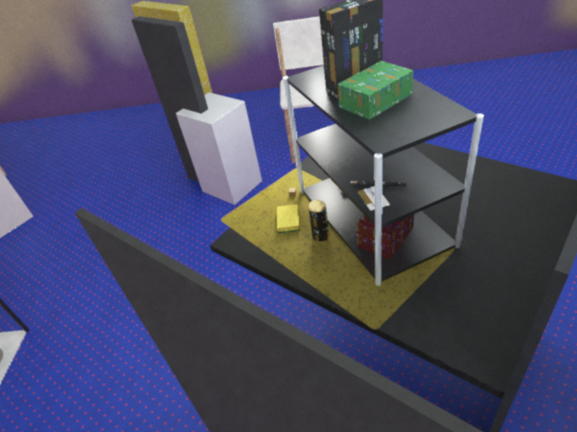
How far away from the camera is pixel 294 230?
55.97 inches

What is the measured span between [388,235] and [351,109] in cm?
35.8

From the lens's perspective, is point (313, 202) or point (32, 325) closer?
point (313, 202)

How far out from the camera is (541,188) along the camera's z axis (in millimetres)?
1420

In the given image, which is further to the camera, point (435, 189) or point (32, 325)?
point (32, 325)

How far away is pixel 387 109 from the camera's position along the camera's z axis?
1078 mm

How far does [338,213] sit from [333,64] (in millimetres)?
505

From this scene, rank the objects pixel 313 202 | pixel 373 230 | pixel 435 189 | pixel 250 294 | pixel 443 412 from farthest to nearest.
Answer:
pixel 250 294, pixel 313 202, pixel 373 230, pixel 435 189, pixel 443 412

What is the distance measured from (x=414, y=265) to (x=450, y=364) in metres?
0.306

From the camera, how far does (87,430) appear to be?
1.903 metres

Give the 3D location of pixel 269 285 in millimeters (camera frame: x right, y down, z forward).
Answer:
(-99, 374, 2363)

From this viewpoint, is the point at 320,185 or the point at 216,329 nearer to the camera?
the point at 216,329

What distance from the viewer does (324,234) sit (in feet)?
4.433

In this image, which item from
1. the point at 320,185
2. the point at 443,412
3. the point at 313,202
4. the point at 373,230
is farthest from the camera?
the point at 320,185

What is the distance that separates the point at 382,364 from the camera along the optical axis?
1.941m

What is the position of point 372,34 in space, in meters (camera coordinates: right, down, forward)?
(0.209, -0.453, 1.100)

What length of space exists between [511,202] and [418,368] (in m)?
0.884

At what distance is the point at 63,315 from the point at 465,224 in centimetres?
212.2

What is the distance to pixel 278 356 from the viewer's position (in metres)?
0.785

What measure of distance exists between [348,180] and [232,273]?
1.392 metres

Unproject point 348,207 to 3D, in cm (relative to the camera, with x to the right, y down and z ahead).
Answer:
(19.9, -3.0, 146.0)

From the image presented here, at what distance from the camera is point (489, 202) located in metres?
1.405

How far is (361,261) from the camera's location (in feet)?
4.224
